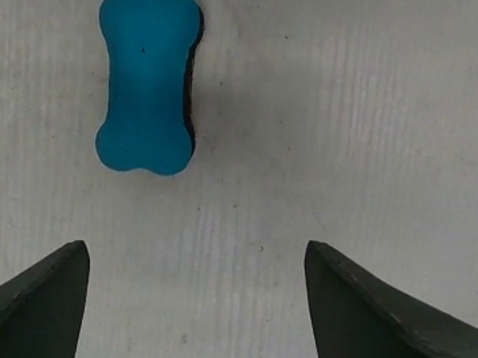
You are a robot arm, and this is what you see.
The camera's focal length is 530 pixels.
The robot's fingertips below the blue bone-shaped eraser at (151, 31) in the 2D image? yes
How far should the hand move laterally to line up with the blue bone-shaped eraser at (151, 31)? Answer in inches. left: 0.7
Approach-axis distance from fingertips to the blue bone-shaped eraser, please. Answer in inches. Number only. 3.8
